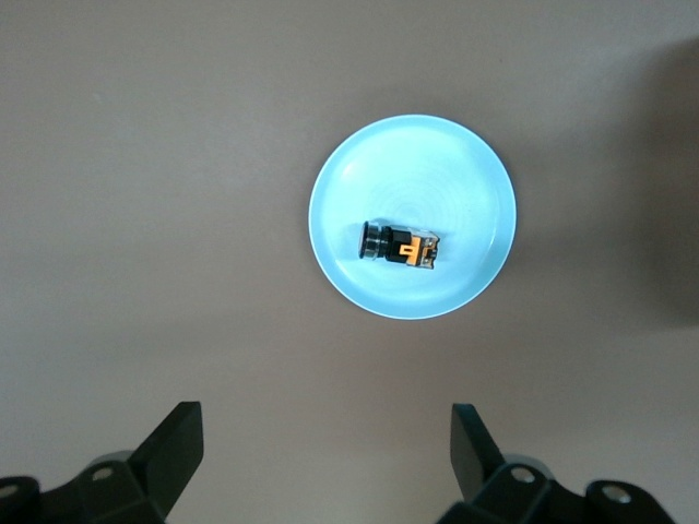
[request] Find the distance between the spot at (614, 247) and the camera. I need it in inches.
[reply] 15.4 in
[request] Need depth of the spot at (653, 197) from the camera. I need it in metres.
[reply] 0.378 m
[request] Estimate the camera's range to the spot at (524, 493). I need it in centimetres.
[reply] 9.8 cm
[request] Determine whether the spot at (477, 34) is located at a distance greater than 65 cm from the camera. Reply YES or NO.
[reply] NO
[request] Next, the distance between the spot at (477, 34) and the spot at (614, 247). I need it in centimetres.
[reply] 22.9 cm
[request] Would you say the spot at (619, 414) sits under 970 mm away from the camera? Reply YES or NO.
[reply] YES
